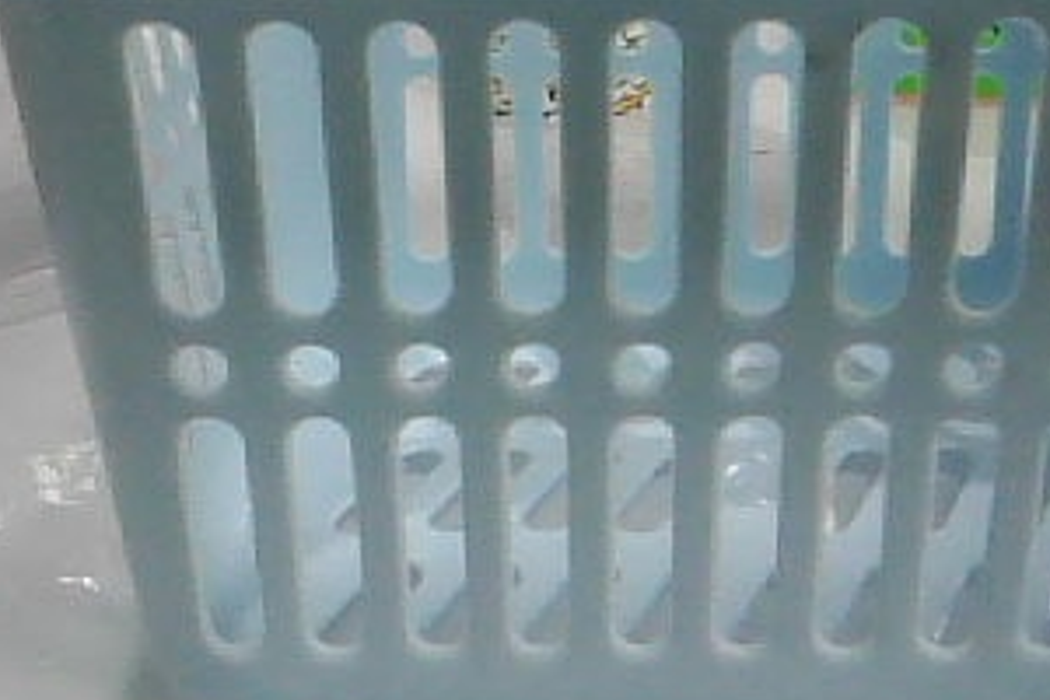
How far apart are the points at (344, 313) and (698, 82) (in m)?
0.07
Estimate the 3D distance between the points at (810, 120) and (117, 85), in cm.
11.0
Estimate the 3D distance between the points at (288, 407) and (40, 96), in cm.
6.7
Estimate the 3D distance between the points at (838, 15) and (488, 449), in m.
0.10
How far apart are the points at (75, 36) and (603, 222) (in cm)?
8.9
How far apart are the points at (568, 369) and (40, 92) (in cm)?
9.9
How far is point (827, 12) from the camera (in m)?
0.27
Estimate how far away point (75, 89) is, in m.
0.28
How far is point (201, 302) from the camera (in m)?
0.29
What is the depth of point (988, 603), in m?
0.32
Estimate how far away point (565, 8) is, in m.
0.27
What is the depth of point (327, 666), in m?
0.33
